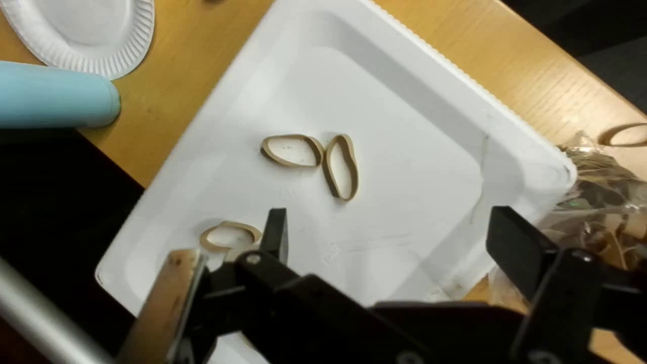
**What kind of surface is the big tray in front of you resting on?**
A light wooden tabletop

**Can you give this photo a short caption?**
Tan loops on a white tray

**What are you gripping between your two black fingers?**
Nothing that I can see

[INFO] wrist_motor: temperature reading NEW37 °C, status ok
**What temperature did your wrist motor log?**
NEW37 °C

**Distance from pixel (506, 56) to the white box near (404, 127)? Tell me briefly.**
Between the white box near (404, 127) and pixel (506, 56), the distance is 0.215 m.

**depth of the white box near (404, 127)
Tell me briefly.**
The white box near (404, 127) sits 0.294 m from the camera.

